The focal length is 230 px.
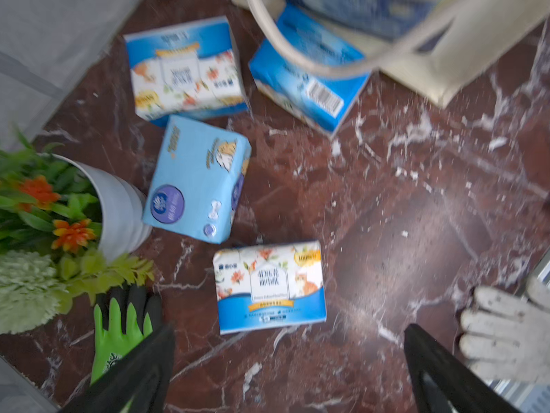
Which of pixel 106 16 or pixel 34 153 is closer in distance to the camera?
pixel 34 153

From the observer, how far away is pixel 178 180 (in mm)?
299

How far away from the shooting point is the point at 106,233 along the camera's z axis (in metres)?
0.250

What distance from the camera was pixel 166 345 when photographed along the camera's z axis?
0.093 metres

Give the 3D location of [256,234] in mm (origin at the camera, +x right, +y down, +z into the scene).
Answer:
(-26, 39, 351)

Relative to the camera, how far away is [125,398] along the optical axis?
7.2cm

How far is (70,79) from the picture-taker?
0.378 metres

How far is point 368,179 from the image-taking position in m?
0.338

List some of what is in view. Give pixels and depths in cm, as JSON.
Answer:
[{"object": "white flower pot", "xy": [117, 208], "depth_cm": 26.8}]

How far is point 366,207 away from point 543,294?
27.7 centimetres

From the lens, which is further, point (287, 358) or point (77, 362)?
point (77, 362)

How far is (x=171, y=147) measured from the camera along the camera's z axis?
30.1 cm

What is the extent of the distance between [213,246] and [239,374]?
0.181 m

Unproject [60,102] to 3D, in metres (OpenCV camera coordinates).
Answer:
(-0.326, -0.149, 0.378)

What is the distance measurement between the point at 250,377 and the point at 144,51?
1.423 feet

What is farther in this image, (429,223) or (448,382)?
(429,223)

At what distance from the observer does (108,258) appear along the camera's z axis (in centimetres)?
27.0

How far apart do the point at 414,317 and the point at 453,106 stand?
30.2 centimetres
